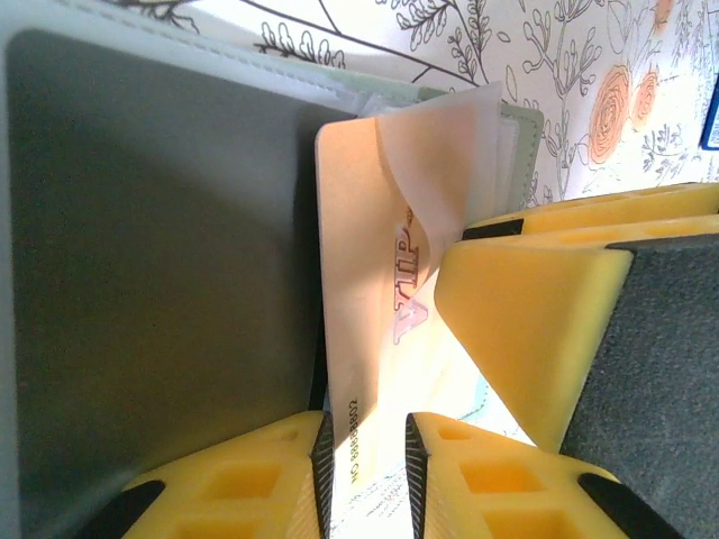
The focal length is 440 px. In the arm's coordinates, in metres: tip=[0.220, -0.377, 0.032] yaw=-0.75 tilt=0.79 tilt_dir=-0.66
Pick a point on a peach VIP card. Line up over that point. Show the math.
Peach VIP card: pixel (360, 292)
Going straight down, the gripper lands at: (352, 416)
Gap right in the picture: about 0.002 m
Gap up in the picture: about 0.030 m
Picture right, in the arm's axes = (cos(yaw), sin(yaw)) = (cos(-0.75), sin(-0.75)) = (0.732, -0.682)
Picture up, in the arm's axes = (-sin(yaw), cos(yaw)) = (0.682, 0.732)
Move = gap right * picture right + gap up * picture up = 0.002 * (0.732, -0.682) + 0.030 * (0.682, 0.732) = (0.022, 0.021) m
Goal = tip + move = (0.220, -0.377) + (0.022, 0.021) = (0.242, -0.356) m
Length of the move = sqrt(0.022^2 + 0.021^2) = 0.030 m
Lined up before moving (within 0.02 m)? 0.030 >= 0.02, so no
